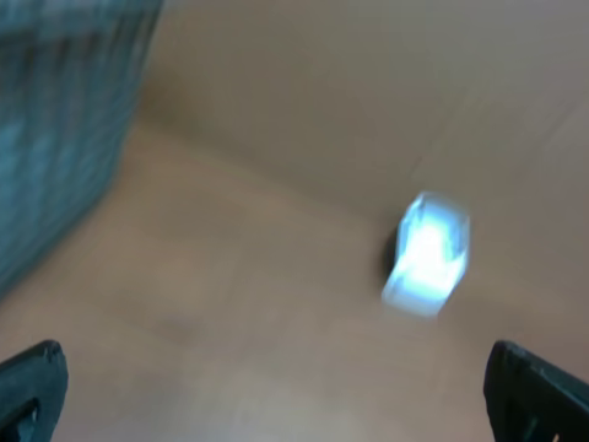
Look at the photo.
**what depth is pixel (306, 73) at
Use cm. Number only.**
59.5

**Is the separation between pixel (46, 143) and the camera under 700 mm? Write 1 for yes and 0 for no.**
1

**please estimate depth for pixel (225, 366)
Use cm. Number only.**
40.3

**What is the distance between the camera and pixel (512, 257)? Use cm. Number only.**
70.1

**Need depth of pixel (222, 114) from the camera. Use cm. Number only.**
64.3

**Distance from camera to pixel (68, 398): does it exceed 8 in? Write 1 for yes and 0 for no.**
0

